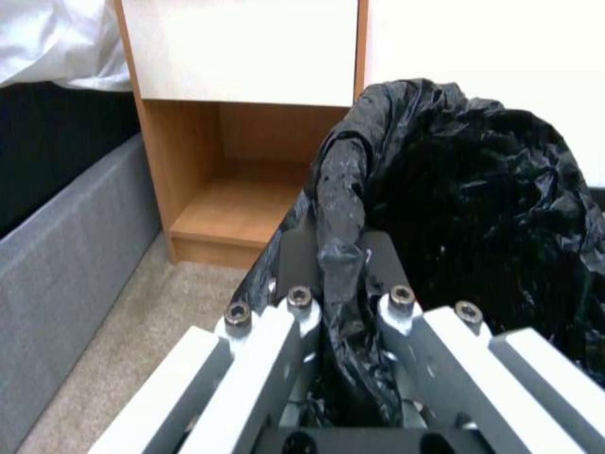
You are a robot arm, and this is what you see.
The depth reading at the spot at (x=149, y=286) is 24.5 inches.
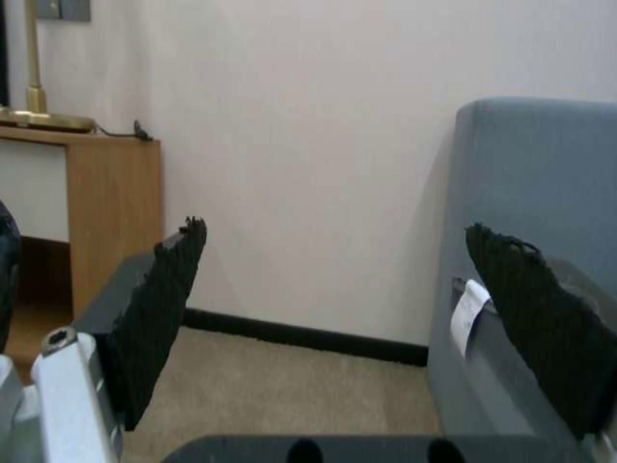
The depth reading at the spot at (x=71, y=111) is 38.0 inches.
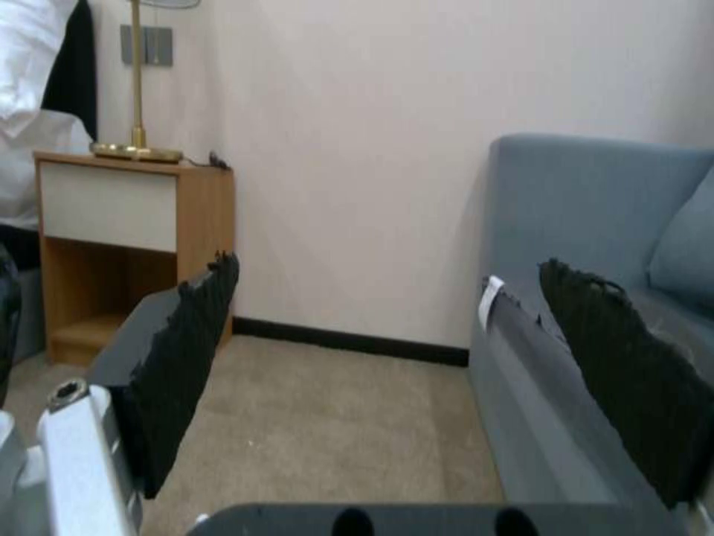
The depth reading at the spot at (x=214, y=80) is 47.6 inches.
